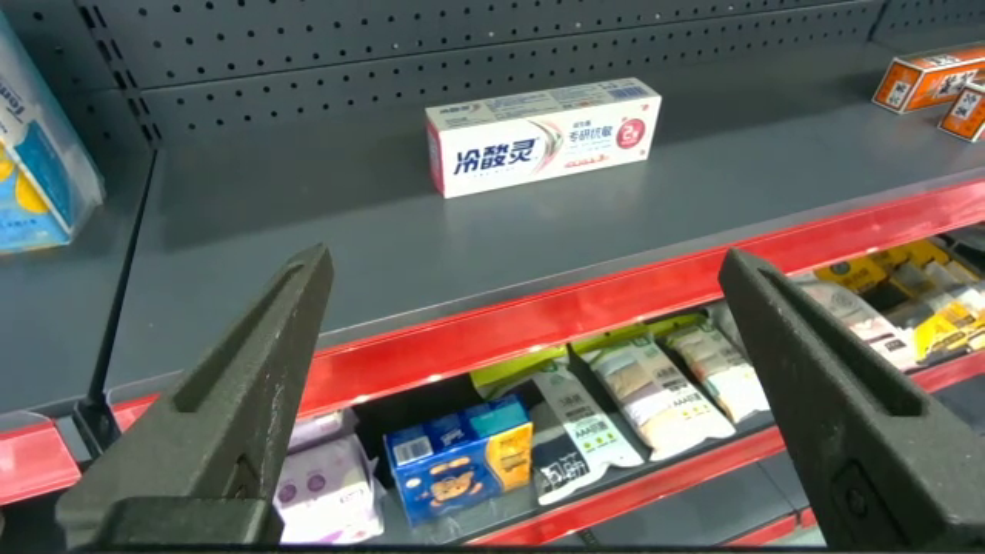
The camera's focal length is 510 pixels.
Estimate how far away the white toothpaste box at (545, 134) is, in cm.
41.0
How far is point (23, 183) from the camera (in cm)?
35.3
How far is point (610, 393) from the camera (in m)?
0.758
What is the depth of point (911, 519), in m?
0.070
